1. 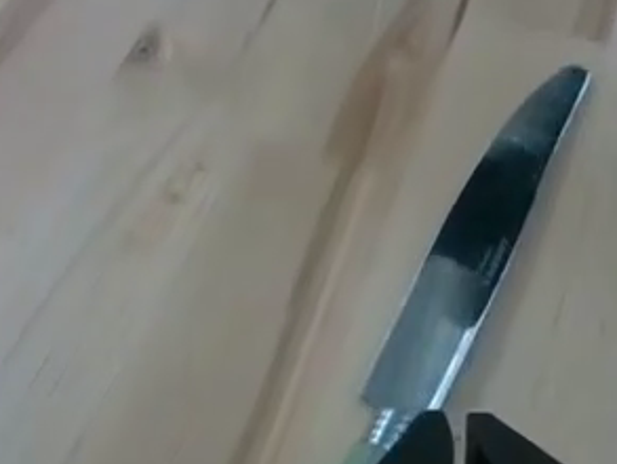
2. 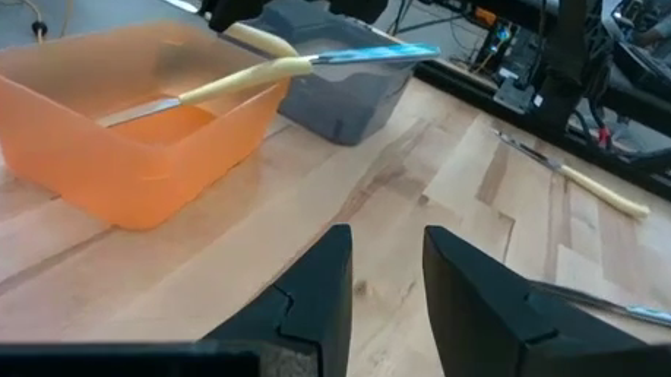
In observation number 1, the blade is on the right.
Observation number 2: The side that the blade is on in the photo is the right.
